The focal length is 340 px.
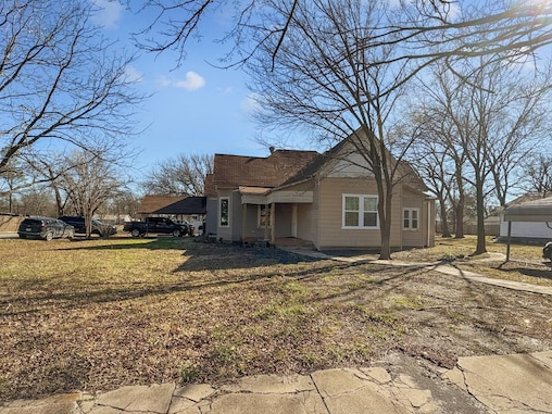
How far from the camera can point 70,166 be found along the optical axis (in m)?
12.5

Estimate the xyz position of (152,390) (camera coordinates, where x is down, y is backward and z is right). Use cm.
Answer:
(158, -290, -106)

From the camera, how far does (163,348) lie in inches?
151

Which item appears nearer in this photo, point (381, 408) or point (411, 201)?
point (381, 408)

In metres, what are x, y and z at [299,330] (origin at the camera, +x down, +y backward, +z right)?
(1.64, -4.45, 0.31)

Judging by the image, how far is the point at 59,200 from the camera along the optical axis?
36979 mm

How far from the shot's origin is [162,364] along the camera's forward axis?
3.43 meters

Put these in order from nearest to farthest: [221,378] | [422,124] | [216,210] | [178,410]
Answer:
[178,410]
[221,378]
[422,124]
[216,210]

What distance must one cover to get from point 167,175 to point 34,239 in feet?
94.3

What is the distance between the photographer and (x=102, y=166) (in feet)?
66.7

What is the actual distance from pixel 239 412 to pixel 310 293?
4.30 m

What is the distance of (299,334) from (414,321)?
1865 mm

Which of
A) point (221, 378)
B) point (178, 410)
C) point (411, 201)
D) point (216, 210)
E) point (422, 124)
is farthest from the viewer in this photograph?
point (216, 210)

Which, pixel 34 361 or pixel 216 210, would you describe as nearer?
pixel 34 361

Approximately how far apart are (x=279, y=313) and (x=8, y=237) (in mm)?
28029

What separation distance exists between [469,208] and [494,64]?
51.5m

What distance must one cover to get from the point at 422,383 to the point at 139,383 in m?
2.58

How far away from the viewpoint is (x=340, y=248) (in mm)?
14953

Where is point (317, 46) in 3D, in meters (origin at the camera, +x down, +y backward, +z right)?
(-4.56, -9.86, 1.20)

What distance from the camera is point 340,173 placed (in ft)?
49.4

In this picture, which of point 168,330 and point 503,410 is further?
point 168,330

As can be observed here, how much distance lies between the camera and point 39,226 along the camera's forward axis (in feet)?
74.4

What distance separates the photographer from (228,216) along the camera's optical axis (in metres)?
20.1
